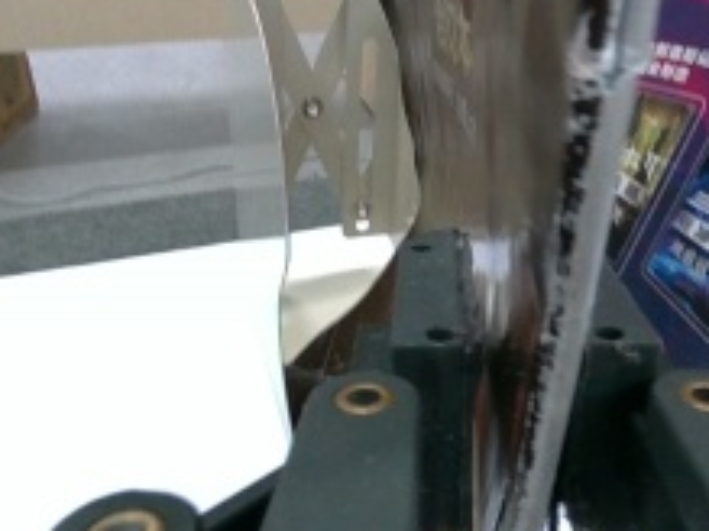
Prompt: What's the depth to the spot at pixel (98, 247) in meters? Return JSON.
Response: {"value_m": 1.48}

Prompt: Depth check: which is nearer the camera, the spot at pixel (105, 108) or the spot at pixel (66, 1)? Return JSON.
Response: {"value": "spot at pixel (66, 1)"}

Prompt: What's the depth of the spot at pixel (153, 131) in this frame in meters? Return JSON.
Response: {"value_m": 1.86}

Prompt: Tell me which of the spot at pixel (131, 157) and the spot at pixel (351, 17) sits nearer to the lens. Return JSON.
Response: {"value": "spot at pixel (351, 17)"}

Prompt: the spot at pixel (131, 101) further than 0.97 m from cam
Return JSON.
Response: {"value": true}

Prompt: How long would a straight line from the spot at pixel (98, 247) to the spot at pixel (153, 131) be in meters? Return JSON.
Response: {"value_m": 0.49}

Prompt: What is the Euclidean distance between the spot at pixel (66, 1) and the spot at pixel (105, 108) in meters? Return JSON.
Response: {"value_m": 0.61}

